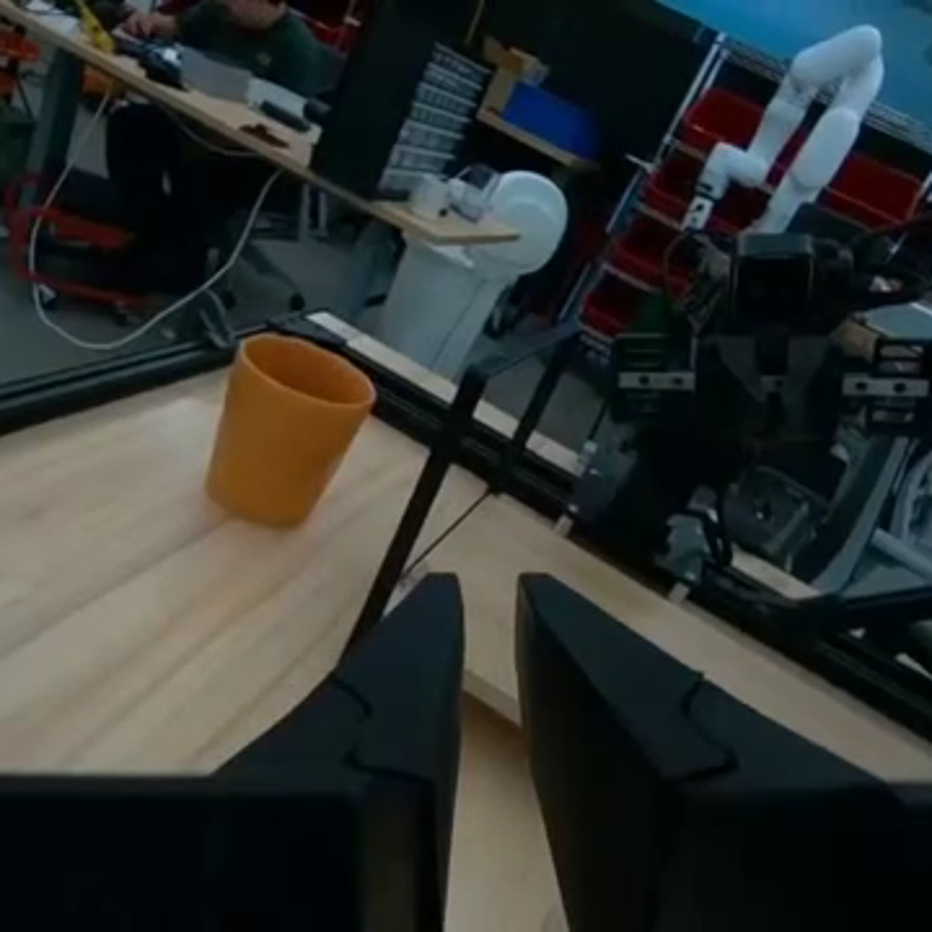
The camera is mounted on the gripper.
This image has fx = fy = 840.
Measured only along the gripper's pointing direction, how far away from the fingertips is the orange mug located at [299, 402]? 37.3 centimetres along the approach axis.
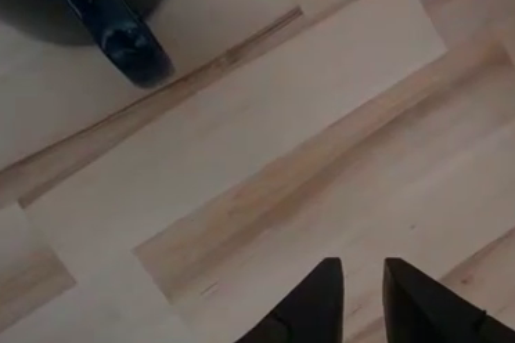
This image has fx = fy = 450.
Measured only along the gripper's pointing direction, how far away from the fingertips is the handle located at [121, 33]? 5.4 centimetres along the approach axis.
